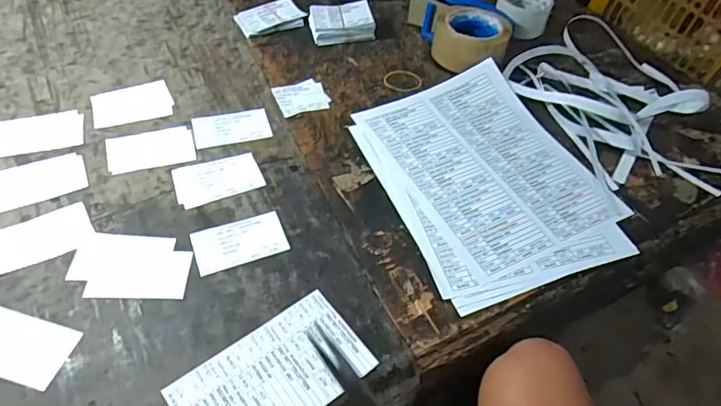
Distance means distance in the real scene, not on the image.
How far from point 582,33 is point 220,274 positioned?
26.27 inches

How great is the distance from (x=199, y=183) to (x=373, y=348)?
0.264 m

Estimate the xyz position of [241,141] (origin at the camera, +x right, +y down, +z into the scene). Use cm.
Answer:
(-14.0, -7.3, 60.2)

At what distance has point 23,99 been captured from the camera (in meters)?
0.614

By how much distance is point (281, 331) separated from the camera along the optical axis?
451 mm

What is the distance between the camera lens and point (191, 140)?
1.954 feet

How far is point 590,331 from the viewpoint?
126.4 cm

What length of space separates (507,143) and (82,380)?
513 millimetres

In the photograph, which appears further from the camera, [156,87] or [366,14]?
[366,14]

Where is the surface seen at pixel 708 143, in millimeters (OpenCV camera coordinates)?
(450, -77, 660)

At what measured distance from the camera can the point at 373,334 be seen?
1.502 feet

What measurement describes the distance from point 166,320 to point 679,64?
0.898m

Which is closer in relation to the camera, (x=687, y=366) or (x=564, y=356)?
(x=564, y=356)

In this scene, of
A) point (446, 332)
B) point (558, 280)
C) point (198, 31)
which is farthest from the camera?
point (198, 31)

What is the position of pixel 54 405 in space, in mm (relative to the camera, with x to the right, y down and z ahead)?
(-242, 160, 404)

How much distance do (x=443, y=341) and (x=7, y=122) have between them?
543 millimetres

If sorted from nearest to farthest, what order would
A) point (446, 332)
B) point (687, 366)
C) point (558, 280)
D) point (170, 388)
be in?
point (170, 388) → point (446, 332) → point (558, 280) → point (687, 366)

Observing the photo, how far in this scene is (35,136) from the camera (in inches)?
22.76

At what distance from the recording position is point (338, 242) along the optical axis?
522mm

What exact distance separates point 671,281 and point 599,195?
42.4 cm

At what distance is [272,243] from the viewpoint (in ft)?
1.684

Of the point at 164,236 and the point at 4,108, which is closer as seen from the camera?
the point at 164,236

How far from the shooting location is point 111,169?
55.8 cm
